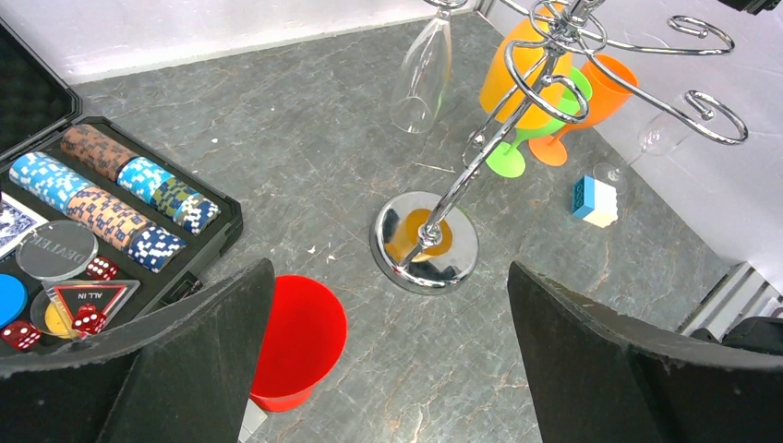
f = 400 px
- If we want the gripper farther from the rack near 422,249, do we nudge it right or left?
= left
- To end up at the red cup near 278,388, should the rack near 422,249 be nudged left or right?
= left
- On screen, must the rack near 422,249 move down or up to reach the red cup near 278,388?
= down
